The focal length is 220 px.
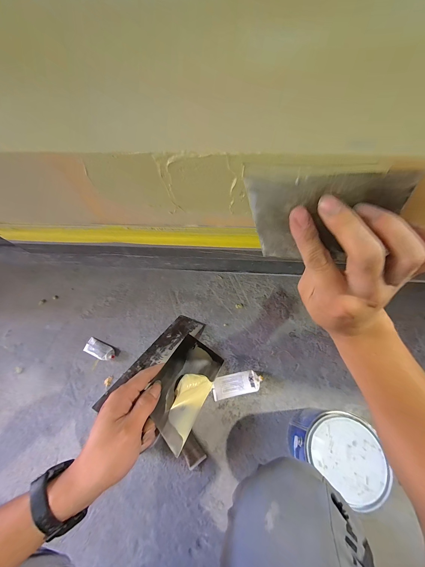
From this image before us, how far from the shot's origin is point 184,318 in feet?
2.313

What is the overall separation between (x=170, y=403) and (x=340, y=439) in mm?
356

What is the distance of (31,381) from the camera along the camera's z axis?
0.623 m

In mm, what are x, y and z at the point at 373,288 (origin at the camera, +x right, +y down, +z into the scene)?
(123, 4, 169)

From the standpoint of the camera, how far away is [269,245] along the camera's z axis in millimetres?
199

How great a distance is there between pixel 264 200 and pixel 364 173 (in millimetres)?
67

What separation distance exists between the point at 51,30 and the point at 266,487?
0.624m

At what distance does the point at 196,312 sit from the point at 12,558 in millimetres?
556

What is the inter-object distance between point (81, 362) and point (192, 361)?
1.631 feet

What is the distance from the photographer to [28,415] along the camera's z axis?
58.5 cm

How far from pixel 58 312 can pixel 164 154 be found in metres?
0.758

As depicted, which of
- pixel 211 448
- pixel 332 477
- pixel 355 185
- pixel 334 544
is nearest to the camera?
pixel 355 185

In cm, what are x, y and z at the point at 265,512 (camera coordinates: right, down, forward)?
(5.3, 22.8, 22.1)

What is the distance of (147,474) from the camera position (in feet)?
1.734

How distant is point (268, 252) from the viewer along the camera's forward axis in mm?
203

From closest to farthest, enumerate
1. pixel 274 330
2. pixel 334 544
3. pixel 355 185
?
pixel 355 185 < pixel 334 544 < pixel 274 330

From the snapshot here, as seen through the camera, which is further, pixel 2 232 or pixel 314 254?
pixel 2 232

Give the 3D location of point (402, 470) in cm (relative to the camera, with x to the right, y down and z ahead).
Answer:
(20.6, 20.3, 24.1)

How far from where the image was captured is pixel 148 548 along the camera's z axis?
474 mm

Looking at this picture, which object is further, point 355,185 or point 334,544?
point 334,544

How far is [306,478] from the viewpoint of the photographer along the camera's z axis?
0.240m

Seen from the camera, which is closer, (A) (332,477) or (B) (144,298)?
(A) (332,477)

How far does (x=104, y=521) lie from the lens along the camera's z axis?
489mm
